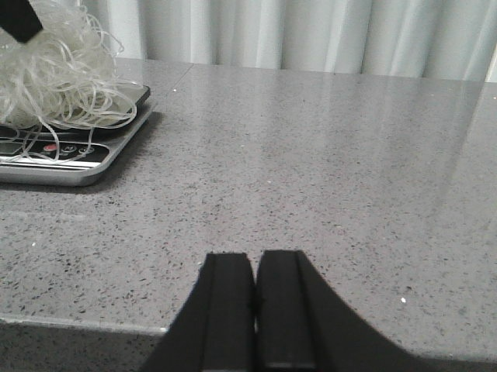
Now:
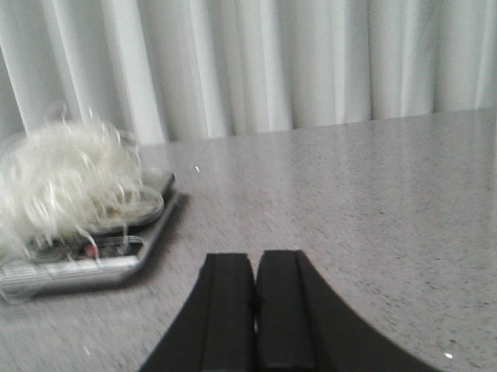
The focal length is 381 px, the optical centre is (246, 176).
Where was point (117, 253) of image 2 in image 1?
[79, 155]
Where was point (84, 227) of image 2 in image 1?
[44, 121]
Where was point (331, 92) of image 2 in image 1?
[327, 37]
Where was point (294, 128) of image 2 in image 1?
[282, 68]
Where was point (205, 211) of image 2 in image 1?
[178, 132]
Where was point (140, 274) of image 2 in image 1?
[101, 180]
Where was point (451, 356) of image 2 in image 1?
[405, 301]
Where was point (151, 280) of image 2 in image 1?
[111, 187]
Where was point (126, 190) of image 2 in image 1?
[98, 93]
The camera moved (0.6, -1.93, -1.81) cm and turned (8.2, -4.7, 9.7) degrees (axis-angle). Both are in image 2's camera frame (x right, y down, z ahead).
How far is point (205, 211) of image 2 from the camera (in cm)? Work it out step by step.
In image 1: (178, 132)
Lens distortion: small
With the camera's turn undone = (178, 132) rotated by (-8.2, 4.7, -9.7) degrees = (208, 196)
Disparity in y = 196 - 211 = -15 px
Pixels from centre = 196 - 176 = 20 px
Depth = (focal length * move down - pixels from centre * move ahead) / disparity = (381 * (-1.93) - 20 * (-1.81)) / (-15) = (-735.33 - (-36.2)) / (-15) = -699.13 / (-15) = 46.6 cm
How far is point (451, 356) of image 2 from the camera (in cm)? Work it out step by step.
In image 1: (405, 301)
Lens distortion: small
With the camera's turn undone = (405, 301) rotated by (-8.2, 4.7, -9.7) degrees = (479, 336)
Disparity in x = 479 - 451 = 28 px
Pixels from centre = 479 - 246 = 233 px
Depth = (focal length * move right - pixels from centre * move ahead) / disparity = (381 * 0.6 - 233 * (-1.81)) / 28 = (228.6 - (-421.73)) / 28 = 650.33 / 28 = 23.2 cm
